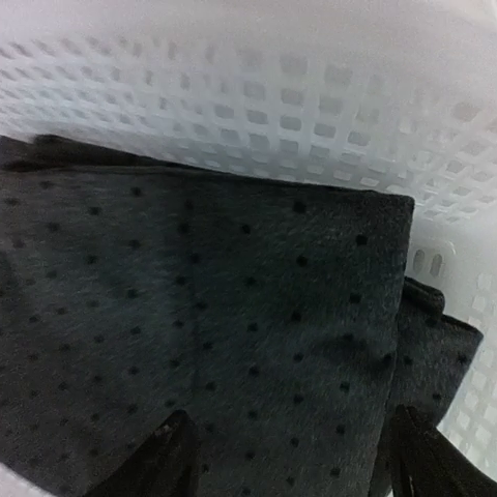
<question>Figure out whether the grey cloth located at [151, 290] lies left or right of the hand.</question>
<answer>left</answer>
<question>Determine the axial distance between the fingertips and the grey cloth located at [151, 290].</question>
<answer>approx. 0.054 m</answer>
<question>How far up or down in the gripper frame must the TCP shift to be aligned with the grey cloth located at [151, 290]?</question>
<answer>up 0.012 m</answer>
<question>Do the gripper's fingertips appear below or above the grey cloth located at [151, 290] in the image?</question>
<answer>below</answer>
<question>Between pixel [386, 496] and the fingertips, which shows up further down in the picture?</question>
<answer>pixel [386, 496]</answer>
